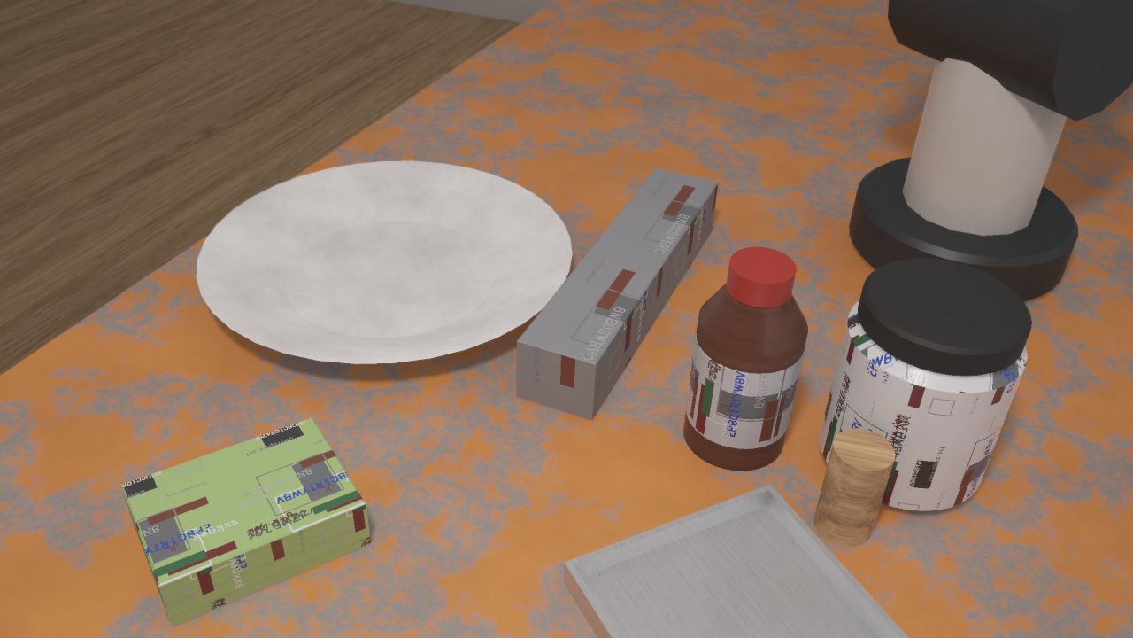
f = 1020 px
**Question:** Determine the distance from point <629, 327> to the box at <245, 518>. (Unit: mm)
**Answer:** 220 mm

**Question:** How far is the jar at <929, 375> located from the cylinder at <853, 486>, in mm?
**Answer:** 58 mm

**Question:** If I'm looking through this camera, how far away is the box at <245, 518>, in mm?
**Answer:** 432 mm

**Question:** distance from camera to the cylinder at <853, 486>, in mm?
**Answer:** 442 mm

**Question:** Can you tell how far point <644, 466> is from the camera, in mm?
**Answer:** 502 mm

